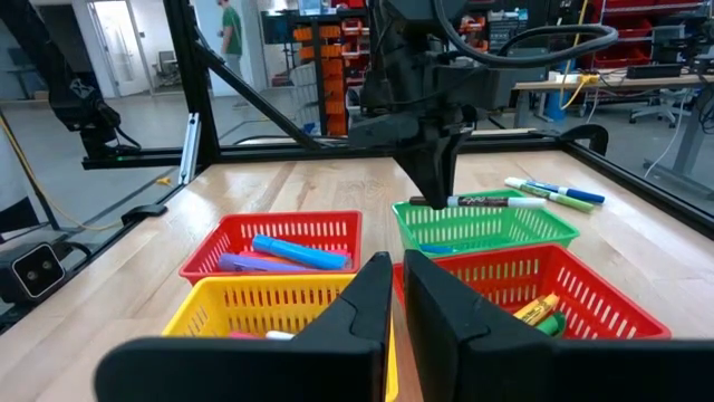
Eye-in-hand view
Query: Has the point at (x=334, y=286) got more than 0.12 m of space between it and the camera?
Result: Yes
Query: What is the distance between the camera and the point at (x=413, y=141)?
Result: Roughly 32.3 cm
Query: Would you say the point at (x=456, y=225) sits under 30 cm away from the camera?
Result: No
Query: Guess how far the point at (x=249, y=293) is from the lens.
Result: Roughly 29.1 cm
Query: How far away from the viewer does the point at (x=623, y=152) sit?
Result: Roughly 292.9 cm
